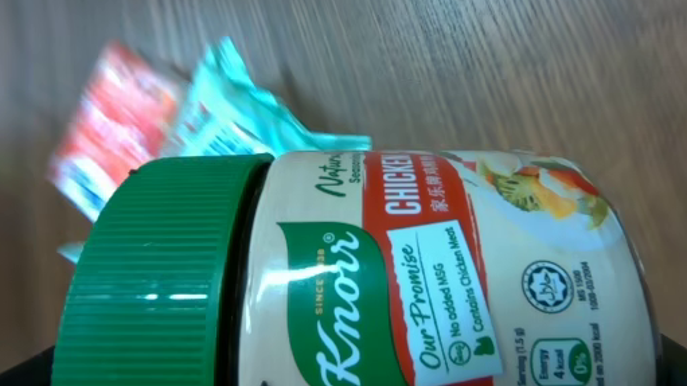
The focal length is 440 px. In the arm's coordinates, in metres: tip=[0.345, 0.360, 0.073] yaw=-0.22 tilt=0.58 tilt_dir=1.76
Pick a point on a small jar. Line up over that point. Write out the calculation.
Small jar: pixel (379, 269)
Spot straight below the gripper: (372, 307)
Gap right in the picture ≈ 0.010 m
Gap up in the picture ≈ 0.016 m
Picture right, in the arm's axes = (cos(yaw), sin(yaw)) = (cos(-0.22), sin(-0.22)) = (0.976, -0.218)
Picture up, in the arm's axes = (-sin(yaw), cos(yaw)) = (0.218, 0.976)
Move = gap right · picture right + gap up · picture up = 0.010 · (0.976, -0.218) + 0.016 · (0.218, 0.976) = (0.013, 0.013) m
Goal = tip + move = (0.345, 0.360) + (0.013, 0.013) = (0.358, 0.373) m
Distance to move = √(0.013² + 0.013²) = 0.018 m
Lined up before the move (within 0.02 m)? 0.018 < 0.02, so yes
